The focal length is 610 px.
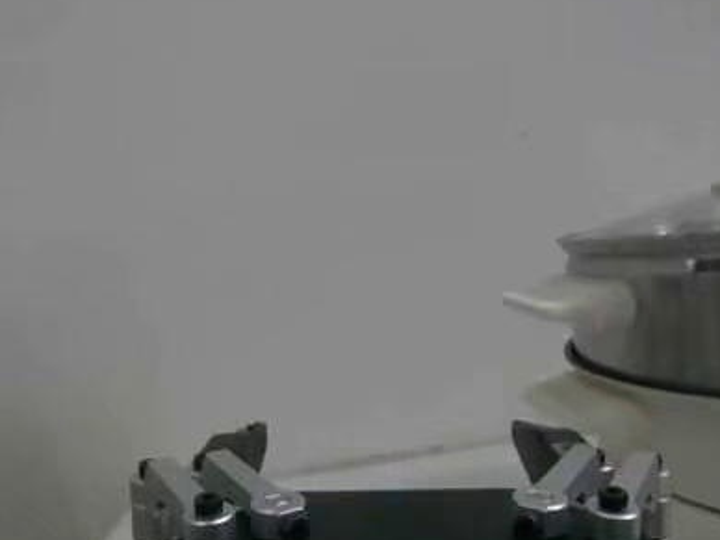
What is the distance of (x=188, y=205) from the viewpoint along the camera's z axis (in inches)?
24.33

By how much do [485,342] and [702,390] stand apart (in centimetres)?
38.6

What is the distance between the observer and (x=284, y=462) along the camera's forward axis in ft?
2.10

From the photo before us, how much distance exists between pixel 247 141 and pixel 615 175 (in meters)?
0.39

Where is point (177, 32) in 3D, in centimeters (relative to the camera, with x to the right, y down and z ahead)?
(-18.1, -23.4, 60.7)

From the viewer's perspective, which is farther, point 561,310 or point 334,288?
point 334,288

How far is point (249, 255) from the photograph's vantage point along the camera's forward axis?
625 mm

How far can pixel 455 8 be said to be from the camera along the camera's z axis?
2.048 ft

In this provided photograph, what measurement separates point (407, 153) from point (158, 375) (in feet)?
1.13

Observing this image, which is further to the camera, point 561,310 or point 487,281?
point 487,281

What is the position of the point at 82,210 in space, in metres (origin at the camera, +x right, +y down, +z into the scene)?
(-0.278, -0.059, 0.611)

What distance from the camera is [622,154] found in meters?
0.65

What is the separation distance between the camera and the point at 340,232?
0.63 metres

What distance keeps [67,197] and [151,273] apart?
111mm

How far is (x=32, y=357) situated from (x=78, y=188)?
0.586ft

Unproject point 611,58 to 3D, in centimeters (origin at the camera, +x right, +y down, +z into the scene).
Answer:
(26.2, -22.0, 64.0)

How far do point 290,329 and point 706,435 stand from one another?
1.417 ft

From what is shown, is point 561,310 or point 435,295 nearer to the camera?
point 561,310

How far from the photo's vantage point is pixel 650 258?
278 mm

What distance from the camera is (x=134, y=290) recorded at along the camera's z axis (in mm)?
620

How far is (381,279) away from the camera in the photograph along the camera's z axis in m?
0.64
